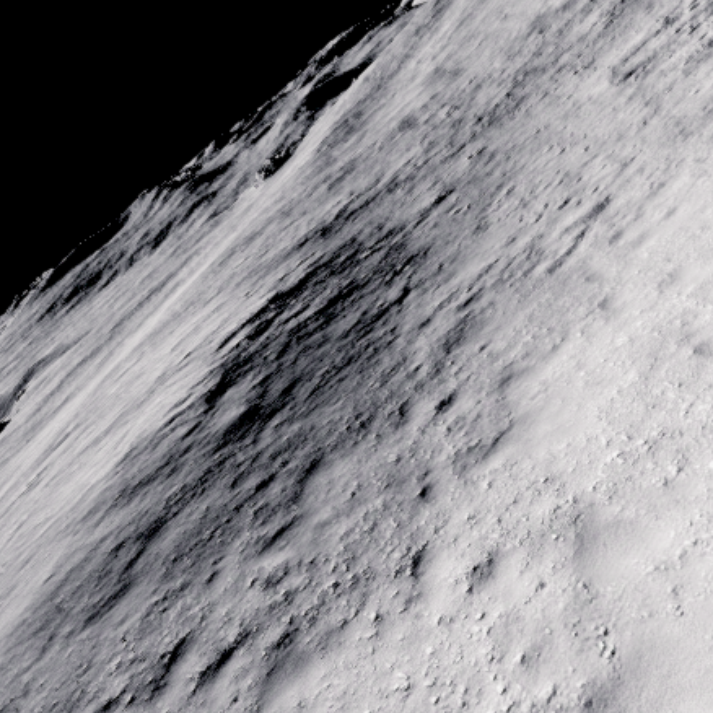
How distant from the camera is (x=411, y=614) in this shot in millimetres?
6199

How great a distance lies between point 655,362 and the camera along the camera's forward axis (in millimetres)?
7333

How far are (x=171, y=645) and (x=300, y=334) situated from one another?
1112 cm

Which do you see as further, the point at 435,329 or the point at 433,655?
the point at 435,329

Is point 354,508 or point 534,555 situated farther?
point 354,508

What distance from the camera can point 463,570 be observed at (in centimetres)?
629

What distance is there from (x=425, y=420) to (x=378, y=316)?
21.6ft

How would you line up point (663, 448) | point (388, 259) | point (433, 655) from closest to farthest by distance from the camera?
point (433, 655) → point (663, 448) → point (388, 259)

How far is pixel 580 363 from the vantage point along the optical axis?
8.49m

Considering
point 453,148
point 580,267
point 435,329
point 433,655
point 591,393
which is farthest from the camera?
point 453,148

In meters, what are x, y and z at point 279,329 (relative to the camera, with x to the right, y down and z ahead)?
(-2.92, -0.98, 19.19)

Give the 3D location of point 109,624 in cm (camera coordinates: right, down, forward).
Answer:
(-460, 498, 930)

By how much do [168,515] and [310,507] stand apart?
4349 millimetres

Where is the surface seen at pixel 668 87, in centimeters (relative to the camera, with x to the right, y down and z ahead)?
(967, -840, 1712)

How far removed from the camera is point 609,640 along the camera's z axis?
458 centimetres

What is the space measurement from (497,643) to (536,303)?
7.59m

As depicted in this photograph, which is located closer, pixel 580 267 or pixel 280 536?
pixel 280 536

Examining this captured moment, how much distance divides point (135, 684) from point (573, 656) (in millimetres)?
6481

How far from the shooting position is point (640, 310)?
343 inches

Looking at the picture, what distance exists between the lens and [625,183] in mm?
13471

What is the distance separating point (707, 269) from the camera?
27.5 ft

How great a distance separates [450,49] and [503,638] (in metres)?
68.7

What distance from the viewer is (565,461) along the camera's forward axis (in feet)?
22.2
